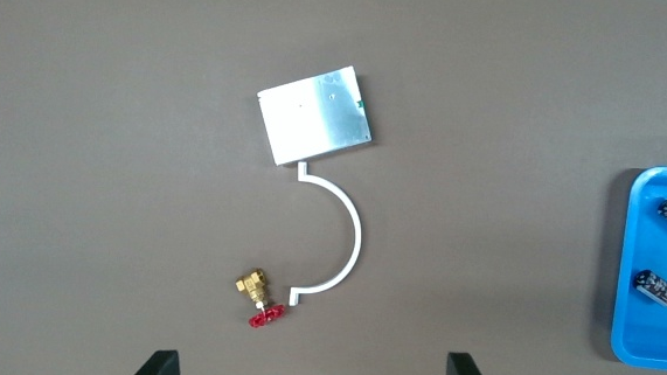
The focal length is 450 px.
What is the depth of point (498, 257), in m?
0.621
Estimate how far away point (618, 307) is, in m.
0.581
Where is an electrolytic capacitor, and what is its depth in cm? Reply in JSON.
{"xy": [647, 282], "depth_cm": 58.3}
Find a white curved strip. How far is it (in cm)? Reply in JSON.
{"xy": [305, 176], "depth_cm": 61.3}
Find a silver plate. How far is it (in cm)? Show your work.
Position in the image: (315, 116)
Edge pixels: (267, 129), (362, 103)
Size in pixels = sqrt((362 - 267)**2 + (129 - 103)**2) = 98 px
Physical size ~ 13.0 cm
Depth = focal length * physical size / size in pixels = 450 * 13.0 / 98 = 59.7 cm
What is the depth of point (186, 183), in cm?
64.6
